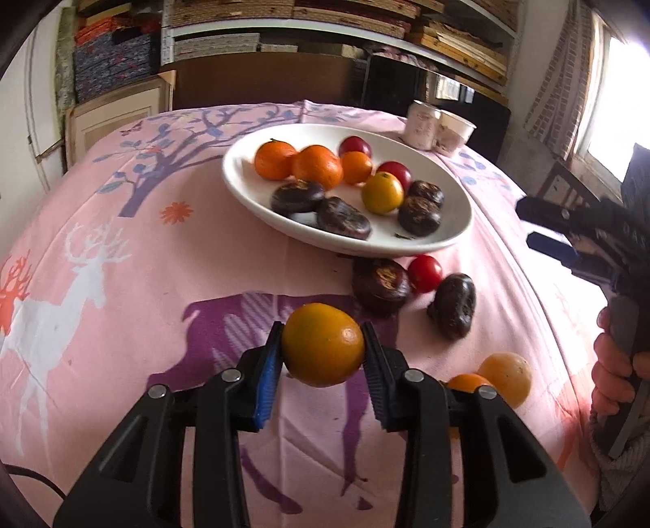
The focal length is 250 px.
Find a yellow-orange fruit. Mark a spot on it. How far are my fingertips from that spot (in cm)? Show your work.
Where the fingertips would meet: at (321, 332), depth ≈ 13.1 cm
Yellow-orange fruit: at (323, 345), depth ≈ 9.4 cm
Forward = object depth - fingertip depth = 9.4 - 13.1 = -3.7 cm
Right of the fingertips ≈ 0.1 cm
Down from the fingertips ≈ -0.4 cm
Straight-line distance = √(forward² + right² + down²) = √((-3.7)² + 0.1² + (-0.4)²) = 3.7 cm
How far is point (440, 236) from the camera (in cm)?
20.0
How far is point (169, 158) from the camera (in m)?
0.27
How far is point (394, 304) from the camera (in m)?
0.15
